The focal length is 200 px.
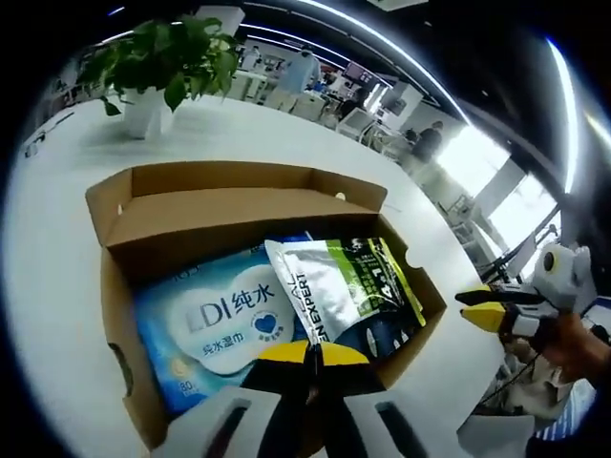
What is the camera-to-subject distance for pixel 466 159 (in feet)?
10.69

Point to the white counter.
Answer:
(48, 286)

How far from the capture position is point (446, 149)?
3.59 m

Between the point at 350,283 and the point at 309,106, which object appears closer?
the point at 350,283

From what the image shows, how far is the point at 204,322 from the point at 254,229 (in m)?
0.08

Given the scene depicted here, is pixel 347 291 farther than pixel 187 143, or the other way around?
pixel 187 143

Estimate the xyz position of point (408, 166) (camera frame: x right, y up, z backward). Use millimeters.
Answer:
(1535, 1343, -2871)

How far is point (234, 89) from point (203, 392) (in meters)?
3.11

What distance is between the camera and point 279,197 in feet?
0.79

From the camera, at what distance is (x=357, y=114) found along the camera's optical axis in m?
2.04

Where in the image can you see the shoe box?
[124, 239]

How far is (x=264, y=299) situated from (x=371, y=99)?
3.74 metres

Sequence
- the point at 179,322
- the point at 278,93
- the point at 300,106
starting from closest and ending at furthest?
the point at 179,322 → the point at 278,93 → the point at 300,106

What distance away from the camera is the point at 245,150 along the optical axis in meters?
0.40

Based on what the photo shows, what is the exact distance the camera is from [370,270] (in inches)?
6.89

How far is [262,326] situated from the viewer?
0.456ft

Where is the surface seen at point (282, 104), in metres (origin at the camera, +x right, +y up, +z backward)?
(-0.422, 1.848, -2.086)

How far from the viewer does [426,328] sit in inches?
6.64

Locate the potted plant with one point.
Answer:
(158,67)

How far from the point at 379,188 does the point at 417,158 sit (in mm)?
3220
